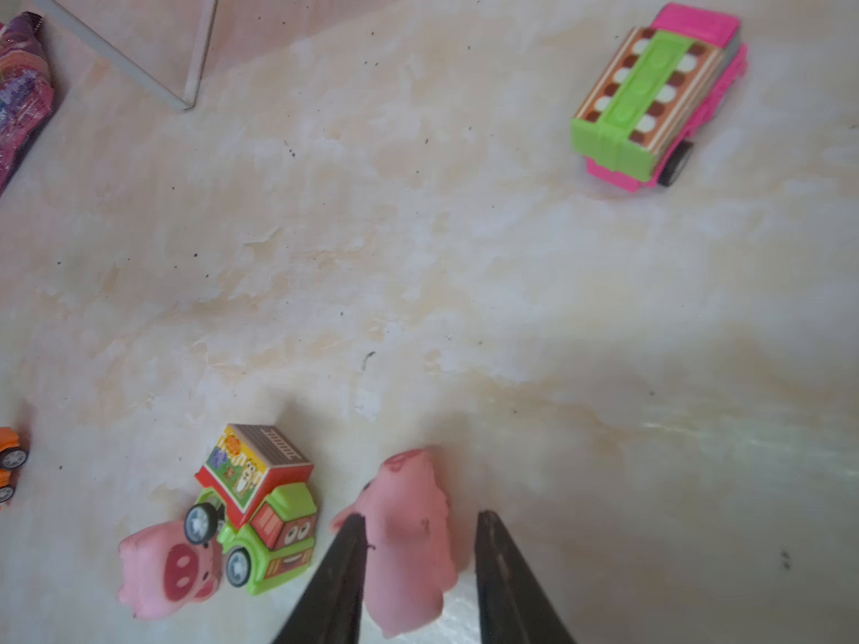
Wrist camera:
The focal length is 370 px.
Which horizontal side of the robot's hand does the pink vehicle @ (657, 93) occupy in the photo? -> right
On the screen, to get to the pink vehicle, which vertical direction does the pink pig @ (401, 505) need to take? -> up
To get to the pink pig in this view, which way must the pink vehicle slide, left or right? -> left
